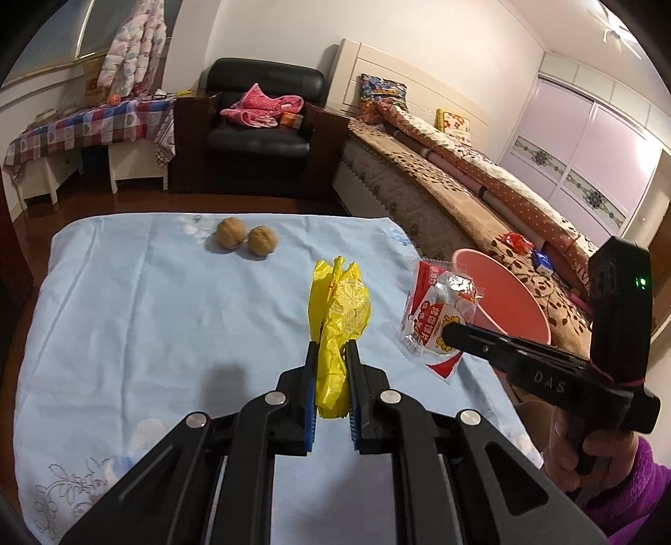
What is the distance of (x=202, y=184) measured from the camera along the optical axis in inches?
47.31

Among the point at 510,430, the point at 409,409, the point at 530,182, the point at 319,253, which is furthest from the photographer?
the point at 530,182

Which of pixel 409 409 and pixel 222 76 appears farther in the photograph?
pixel 222 76

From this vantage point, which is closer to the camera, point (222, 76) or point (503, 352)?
point (503, 352)

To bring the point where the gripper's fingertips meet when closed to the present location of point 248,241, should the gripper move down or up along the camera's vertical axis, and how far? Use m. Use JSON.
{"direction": "up", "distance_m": 0.086}

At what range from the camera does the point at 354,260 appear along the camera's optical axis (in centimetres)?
34.9

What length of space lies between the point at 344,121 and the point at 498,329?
130.9cm

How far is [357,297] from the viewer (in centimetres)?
14.0

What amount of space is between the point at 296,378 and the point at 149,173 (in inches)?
61.92

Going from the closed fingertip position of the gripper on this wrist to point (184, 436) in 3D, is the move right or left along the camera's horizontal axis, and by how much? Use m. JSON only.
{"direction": "left", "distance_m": 0.040}

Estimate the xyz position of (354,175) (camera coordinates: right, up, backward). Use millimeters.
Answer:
(105, 559, -1234)

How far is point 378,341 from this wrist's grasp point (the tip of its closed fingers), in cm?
14.4

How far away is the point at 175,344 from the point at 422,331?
207 mm

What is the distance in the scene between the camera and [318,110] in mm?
1126

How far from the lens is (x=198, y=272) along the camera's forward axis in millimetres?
252

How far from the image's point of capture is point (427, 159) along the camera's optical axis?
3.629ft

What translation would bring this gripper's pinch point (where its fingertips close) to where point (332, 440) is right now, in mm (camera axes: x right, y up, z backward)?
(-1, -88, -47)

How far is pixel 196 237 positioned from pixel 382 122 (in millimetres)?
1610

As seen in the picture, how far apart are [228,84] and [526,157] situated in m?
3.115

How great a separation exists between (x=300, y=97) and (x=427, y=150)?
0.899 m

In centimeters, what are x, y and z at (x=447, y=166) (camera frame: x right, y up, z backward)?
(51.3, 53.3, -99.9)

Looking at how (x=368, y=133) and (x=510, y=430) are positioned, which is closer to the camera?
(x=510, y=430)

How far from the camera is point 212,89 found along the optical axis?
117.8cm

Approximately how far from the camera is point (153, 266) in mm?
236

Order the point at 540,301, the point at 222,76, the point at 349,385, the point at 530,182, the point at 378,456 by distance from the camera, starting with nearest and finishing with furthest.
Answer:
the point at 349,385 < the point at 378,456 < the point at 540,301 < the point at 222,76 < the point at 530,182

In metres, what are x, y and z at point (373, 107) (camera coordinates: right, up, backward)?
(0.263, 1.194, -1.427)

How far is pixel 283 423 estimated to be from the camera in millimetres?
68
